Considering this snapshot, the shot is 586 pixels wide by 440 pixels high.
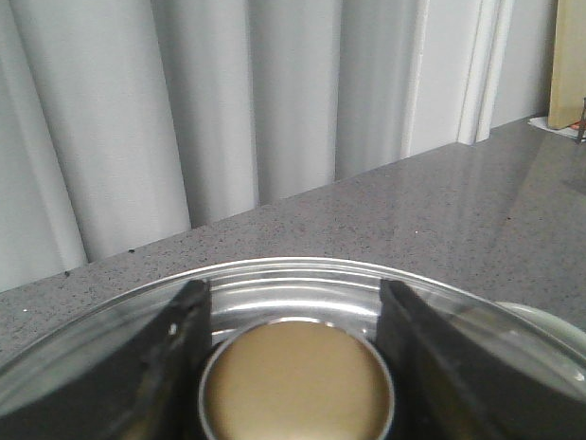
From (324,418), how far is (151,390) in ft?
0.098

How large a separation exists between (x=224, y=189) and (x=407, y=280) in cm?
36.5

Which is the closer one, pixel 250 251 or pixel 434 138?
pixel 250 251

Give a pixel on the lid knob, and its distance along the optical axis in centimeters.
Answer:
(295, 386), 8.8 centimeters

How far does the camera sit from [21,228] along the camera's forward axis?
0.435 metres

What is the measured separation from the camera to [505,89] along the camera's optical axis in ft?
2.625

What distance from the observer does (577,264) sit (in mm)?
470

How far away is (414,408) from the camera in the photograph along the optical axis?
0.292 ft

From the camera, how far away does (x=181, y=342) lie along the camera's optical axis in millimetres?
88

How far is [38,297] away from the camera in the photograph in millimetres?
417

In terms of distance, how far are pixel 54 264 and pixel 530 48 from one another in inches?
31.33

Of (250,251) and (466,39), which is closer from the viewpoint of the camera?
(250,251)

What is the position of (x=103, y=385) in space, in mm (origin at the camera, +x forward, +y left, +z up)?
(72, 28, -25)

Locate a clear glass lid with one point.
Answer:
(275, 279)

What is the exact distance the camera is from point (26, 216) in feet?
1.423

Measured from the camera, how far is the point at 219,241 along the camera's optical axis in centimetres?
50.0

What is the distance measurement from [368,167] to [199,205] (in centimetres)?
27.8

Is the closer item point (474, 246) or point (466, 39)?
point (474, 246)

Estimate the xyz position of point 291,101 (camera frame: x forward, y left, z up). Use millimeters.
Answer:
(581, 2, 148)
